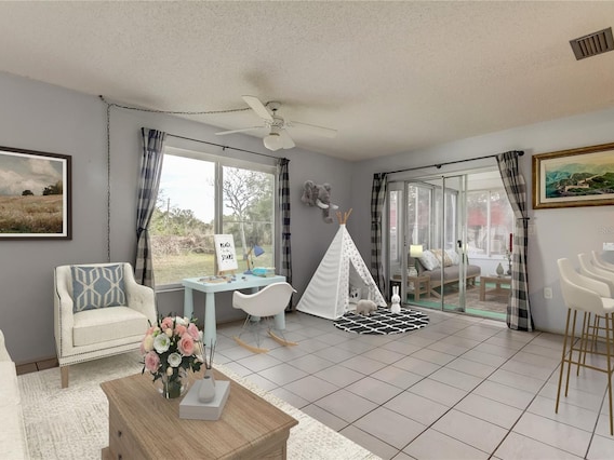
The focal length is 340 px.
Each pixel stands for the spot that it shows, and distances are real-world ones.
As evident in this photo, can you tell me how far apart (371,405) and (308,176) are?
12.5 ft

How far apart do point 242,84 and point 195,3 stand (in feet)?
3.58

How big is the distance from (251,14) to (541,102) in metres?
3.15

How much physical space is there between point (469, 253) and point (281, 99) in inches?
153

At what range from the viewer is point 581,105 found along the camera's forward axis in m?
3.76

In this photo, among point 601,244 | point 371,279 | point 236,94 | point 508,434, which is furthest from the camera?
point 371,279

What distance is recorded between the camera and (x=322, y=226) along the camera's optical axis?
228 inches

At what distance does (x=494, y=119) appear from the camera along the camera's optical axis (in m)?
4.15

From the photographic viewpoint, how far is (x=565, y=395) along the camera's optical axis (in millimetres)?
2603

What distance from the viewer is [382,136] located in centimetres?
482

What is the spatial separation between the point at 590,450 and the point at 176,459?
7.31 ft

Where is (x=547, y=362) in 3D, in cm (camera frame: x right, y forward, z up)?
(225, 331, -124)

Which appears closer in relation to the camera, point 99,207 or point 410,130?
point 99,207

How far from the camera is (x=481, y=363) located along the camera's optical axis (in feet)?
10.7

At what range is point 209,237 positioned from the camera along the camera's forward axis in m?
4.36

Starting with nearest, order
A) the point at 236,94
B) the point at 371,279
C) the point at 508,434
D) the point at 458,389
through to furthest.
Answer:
the point at 508,434
the point at 458,389
the point at 236,94
the point at 371,279

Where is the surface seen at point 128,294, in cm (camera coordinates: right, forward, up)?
(-172, 320, -62)

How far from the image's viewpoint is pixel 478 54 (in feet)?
8.71

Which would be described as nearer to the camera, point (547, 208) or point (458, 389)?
point (458, 389)

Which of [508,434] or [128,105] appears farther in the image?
[128,105]

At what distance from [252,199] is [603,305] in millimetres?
3846

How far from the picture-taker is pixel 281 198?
16.7 ft

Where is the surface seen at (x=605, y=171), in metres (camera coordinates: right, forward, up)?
(3.27, 3.90, 0.65)
